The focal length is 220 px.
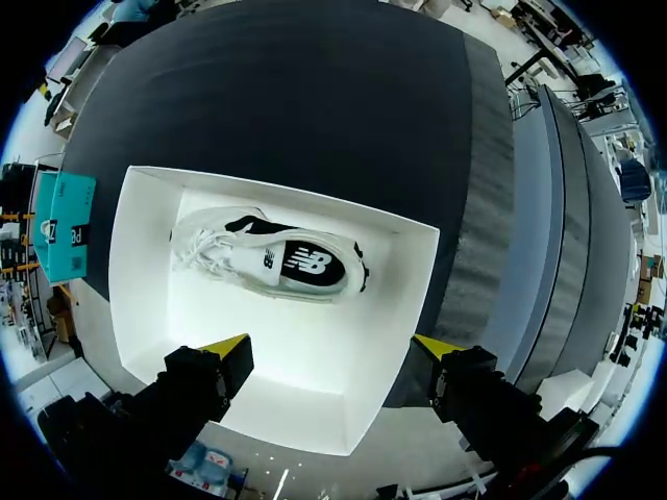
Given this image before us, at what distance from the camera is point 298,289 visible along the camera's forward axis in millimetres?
278

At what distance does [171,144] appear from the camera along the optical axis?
0.309 metres

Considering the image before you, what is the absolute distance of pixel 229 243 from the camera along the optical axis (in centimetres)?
24.4

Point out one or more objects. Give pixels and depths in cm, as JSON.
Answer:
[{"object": "shoe", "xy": [276, 261], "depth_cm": 24.5}]

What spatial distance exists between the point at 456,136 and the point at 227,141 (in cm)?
40.6

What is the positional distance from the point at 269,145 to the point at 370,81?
8.63 inches

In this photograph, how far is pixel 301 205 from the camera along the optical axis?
0.880 feet

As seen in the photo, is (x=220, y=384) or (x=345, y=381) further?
(x=345, y=381)

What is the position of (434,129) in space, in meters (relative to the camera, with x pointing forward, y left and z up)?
(0.310, -0.179, 0.220)

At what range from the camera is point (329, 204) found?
214 mm

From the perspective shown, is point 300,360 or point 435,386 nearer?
point 435,386

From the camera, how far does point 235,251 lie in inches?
9.65

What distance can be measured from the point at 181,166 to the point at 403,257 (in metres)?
0.405

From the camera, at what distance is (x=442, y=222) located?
32.1cm

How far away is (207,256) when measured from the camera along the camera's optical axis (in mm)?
247

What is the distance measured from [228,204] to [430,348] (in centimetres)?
33.3

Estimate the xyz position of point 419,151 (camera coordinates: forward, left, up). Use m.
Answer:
(0.313, -0.144, 0.171)

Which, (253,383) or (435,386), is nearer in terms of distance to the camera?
(435,386)
